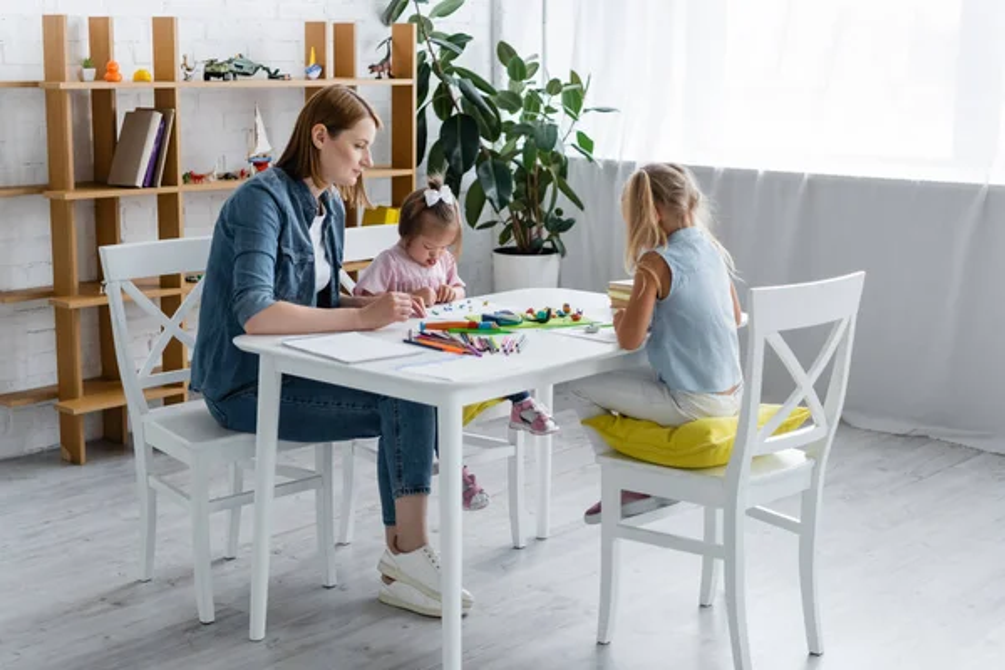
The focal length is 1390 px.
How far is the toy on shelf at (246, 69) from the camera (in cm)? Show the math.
Opposite edges: (203, 75), (289, 74)
Real span ≈ 27.6 cm
Apparent span = √((289 − 203)² + (75 − 74)²) = 86 px
Distance from the camera = focal length × real span ÷ apparent span = 1390 × 27.6 ÷ 86 = 446.1 cm
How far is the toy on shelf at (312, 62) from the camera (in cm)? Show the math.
Opposite edges: (315, 47), (307, 79)
Real span ≈ 10.9 cm
Apparent span = √((315 − 307)² + (79 − 47)²) = 33 px
Distance from the camera = focal length × real span ÷ apparent span = 1390 × 10.9 ÷ 33 = 459.1 cm
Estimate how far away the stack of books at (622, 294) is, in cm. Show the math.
Opposite edges: (620, 280), (620, 308)
Real span ≈ 6.2 cm
Apparent span = 308 − 280 = 28 px
Distance from the camera = focal length × real span ÷ apparent span = 1390 × 6.2 ÷ 28 = 307.8 cm
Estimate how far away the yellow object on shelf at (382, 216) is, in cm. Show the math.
Opposite edges: (362, 216), (399, 214)
Real span ≈ 12.7 cm
Apparent span = √((399 − 362)² + (216 − 214)²) = 37 px
Distance from the camera = focal length × real span ÷ apparent span = 1390 × 12.7 ÷ 37 = 477.1 cm
